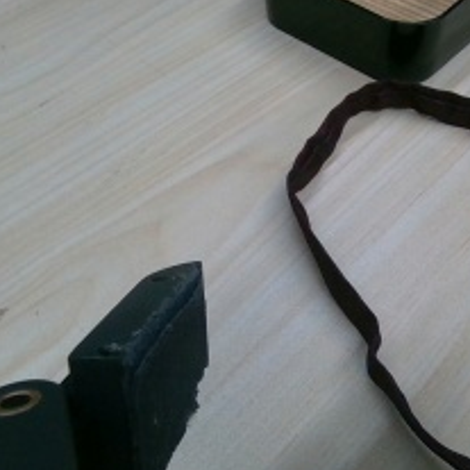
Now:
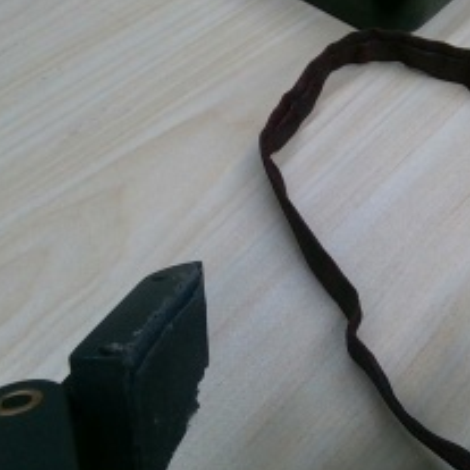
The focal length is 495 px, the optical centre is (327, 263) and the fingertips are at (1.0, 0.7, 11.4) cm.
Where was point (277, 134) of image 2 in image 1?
[302, 174]
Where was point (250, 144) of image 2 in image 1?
[277, 183]
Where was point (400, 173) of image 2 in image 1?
[414, 210]
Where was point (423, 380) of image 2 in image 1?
[437, 400]
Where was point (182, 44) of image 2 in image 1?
[214, 91]
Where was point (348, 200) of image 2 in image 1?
[366, 235]
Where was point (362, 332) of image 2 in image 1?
[381, 355]
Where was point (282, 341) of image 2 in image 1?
[307, 363]
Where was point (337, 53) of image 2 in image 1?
[355, 101]
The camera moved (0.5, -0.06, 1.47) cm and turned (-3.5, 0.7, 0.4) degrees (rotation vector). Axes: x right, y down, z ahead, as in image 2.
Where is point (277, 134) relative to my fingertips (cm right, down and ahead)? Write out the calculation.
Match in image 1: (302, 174)
Lens distortion: small
With the camera's turn undone = (302, 174) rotated by (3.5, -0.7, -0.4) degrees = (295, 143)
Parallax in x = 295 - 277 = 18 px
Pixels from centre = 295 - 327 = -32 px
Depth = (focal length * move right - pixels from centre * move ahead) / parallax = (495 * 0.5 - (-32) * 1.47) / 18 = (247.5 - (-47.04)) / 18 = 294.54 / 18 = 16.4 cm
Right of the camera = (x - centre x) * depth / focal length = (277 - 327) * 16.4 / 495 = -1.7 cm
Down from the camera = (y - centre y) * depth / focal length = (134 - 263) * 16.4 / 495 = -4.3 cm
Offset = (right, down, depth) - fingertips = (-1.7, -4.3, 16.4) - (1.0, 0.7, 11.4) = (-2.7, -5.0, 5.0) cm
Between the fingers? no
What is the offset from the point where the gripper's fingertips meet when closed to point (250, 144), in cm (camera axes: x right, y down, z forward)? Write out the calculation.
Match in image 1: (277, 183)
Lens distortion: small
With the camera's turn undone = (277, 183) rotated by (3.5, -0.7, -0.4) degrees = (270, 152)
Parallax in x = 270 - 250 = 20 px
Pixels from centre = 270 - 327 = -57 px
Depth = (focal length * move right - pixels from centre * move ahead) / parallax = (495 * 0.5 - (-57) * 1.47) / 20 = (247.5 - (-83.79)) / 20 = 331.29 / 20 = 16.6 cm
Right of the camera = (x - centre x) * depth / focal length = (250 - 327) * 16.6 / 495 = -2.6 cm
Down from the camera = (y - centre y) * depth / focal length = (144 - 263) * 16.6 / 495 = -4.0 cm
Offset = (right, down, depth) - fingertips = (-2.6, -4.0, 16.6) - (1.0, 0.7, 11.4) = (-3.6, -4.7, 5.2) cm
Between the fingers? no
